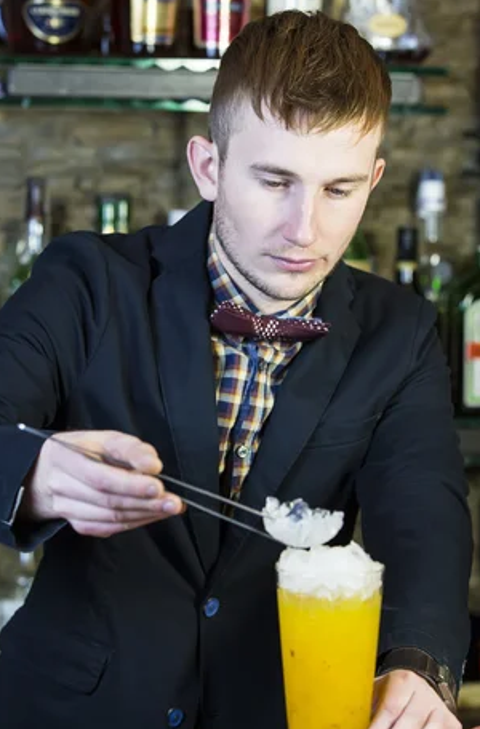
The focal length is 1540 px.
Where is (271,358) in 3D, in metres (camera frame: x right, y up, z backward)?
(0.04, 0.01, -1.77)

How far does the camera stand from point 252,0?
106 inches

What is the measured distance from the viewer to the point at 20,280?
8.99ft

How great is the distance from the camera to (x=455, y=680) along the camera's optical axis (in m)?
1.53

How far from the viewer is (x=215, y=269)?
71.1 inches

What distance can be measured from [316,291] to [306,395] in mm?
152

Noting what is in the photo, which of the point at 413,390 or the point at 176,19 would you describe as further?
the point at 176,19

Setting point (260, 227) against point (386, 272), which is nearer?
point (260, 227)

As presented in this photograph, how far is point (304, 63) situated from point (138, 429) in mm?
446

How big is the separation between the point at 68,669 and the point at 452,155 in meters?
1.56

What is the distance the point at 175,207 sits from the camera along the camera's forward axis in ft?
9.30

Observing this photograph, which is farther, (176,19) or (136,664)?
(176,19)

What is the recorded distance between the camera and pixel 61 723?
1.67m

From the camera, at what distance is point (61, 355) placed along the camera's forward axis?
1708 millimetres

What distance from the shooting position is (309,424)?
1.72 m

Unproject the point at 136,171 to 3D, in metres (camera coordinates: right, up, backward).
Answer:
(-0.19, 0.35, -2.82)

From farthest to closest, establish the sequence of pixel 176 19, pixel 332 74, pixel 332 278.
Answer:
1. pixel 176 19
2. pixel 332 278
3. pixel 332 74

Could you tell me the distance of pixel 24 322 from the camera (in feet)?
5.55

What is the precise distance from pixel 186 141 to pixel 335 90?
1293mm

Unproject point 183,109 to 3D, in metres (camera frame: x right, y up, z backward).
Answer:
(-0.10, 0.45, -2.71)

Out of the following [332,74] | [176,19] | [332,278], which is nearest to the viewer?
[332,74]

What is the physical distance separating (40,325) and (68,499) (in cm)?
46

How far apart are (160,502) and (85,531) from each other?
4.0 inches
